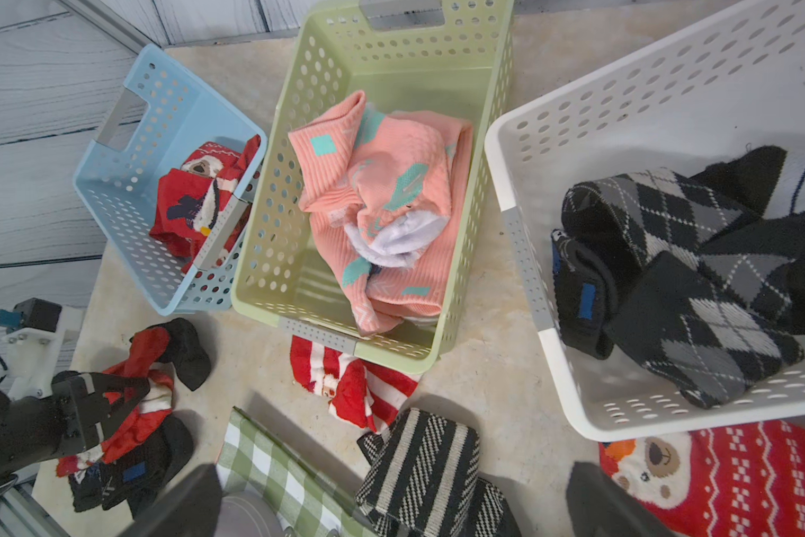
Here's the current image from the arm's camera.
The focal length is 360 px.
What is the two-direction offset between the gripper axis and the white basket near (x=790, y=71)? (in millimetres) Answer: right by 283 mm and up by 91 mm
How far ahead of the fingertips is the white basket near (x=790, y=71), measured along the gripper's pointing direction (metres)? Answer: 0.231 m
